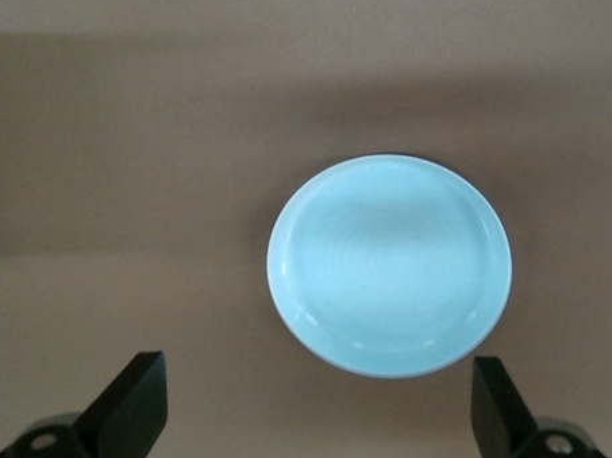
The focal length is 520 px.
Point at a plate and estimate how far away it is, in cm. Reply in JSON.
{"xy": [389, 254], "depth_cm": 40.9}
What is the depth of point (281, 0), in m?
0.366
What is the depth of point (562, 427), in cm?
44.2
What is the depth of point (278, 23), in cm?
37.0
